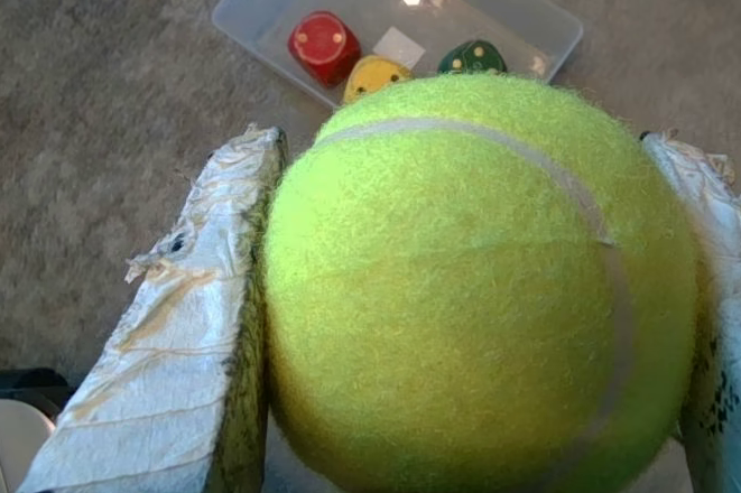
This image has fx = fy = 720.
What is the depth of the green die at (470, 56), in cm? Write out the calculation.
Actual size: about 4.9 cm
Endpoints: (444, 56), (501, 56)
Size in the image = 501 - 444 = 57 px
Depth = focal length * actual size / size in the image = 720 * 4.9 / 57 = 61.9 cm
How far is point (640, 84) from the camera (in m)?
0.66
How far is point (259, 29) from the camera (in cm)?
68.2
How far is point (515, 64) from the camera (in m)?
0.66
